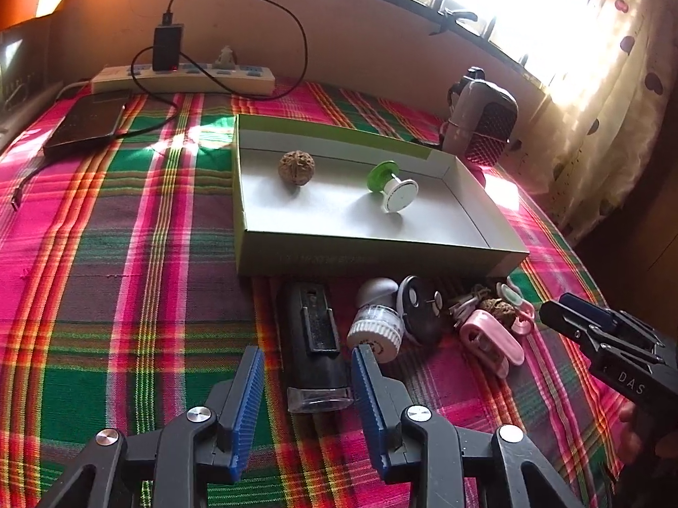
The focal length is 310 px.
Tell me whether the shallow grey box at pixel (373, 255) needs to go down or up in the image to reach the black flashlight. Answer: down
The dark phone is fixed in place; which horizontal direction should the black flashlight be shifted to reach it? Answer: left
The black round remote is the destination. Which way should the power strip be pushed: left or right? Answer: right
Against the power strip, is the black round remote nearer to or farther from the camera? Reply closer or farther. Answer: closer
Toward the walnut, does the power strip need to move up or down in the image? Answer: down
